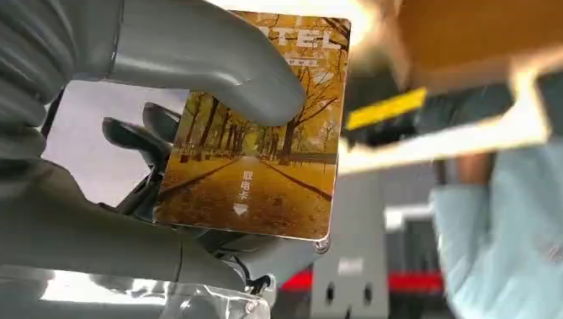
depth diff the point at column 339, row 217 - the point at column 343, row 7:
0.773 meters.
depth diff the point at column 362, row 103 - the point at column 560, row 43:
0.213 meters.
depth diff the point at column 480, row 108 - the point at column 431, row 70:
0.174 meters.
direct distance the point at column 560, row 43–the point at column 362, row 103:
0.216 meters.
dist the point at column 510, row 88 to the point at column 431, row 70:
0.202 meters.
the point at column 510, row 88 distance to camera:
0.316 meters.
